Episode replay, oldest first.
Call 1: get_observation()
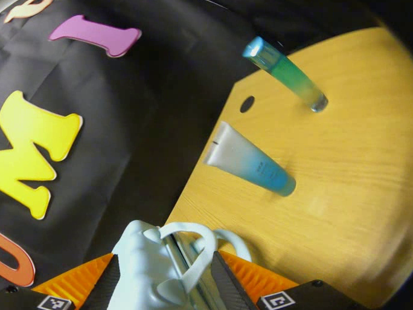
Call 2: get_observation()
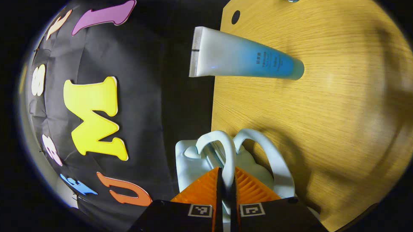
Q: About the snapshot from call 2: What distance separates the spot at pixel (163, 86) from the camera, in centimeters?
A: 42.4
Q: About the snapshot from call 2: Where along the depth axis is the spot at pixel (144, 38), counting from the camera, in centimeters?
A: 35.8
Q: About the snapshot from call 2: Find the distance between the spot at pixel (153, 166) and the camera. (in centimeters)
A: 49.4
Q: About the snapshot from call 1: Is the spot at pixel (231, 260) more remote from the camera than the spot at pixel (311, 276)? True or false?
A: false
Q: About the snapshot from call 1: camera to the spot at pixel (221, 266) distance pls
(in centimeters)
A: 10.8
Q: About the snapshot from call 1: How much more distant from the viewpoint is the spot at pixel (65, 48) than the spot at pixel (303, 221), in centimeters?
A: 18.6
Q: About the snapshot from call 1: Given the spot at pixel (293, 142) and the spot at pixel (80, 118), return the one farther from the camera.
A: spot at pixel (80, 118)
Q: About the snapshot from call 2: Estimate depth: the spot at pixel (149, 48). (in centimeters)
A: 37.6
